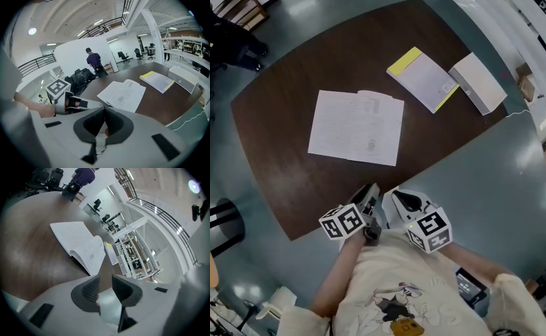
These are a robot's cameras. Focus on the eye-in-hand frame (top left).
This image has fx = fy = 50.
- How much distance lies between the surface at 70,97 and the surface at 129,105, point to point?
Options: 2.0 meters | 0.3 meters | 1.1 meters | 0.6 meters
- 0.3 meters
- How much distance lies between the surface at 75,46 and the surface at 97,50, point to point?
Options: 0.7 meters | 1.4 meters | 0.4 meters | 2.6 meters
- 1.4 meters
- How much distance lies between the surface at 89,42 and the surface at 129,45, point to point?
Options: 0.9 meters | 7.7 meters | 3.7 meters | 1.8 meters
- 3.7 meters
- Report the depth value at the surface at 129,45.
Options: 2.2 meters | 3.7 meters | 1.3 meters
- 3.7 meters
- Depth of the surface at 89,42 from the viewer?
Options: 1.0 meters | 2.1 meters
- 2.1 meters
